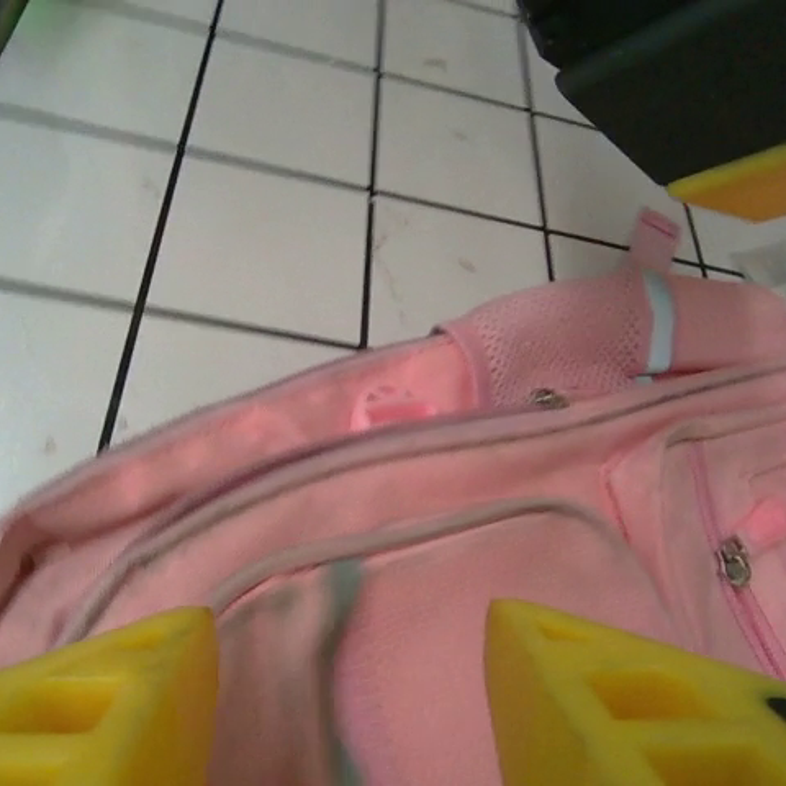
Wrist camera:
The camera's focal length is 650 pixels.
Question: Would the fingers be to the left of the backpack at column 619, row 449 in this picture?
[A] Yes
[B] No
Answer: [A] Yes

Question: which direction does the grey reflective strip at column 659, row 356 need to go to line up with the gripper, right or left as seen in the picture?
[A] right
[B] left
Answer: [B] left

Question: Would the fingertips undershoot the grey reflective strip if the gripper advanced 80 mm?
[A] No
[B] Yes
Answer: [B] Yes

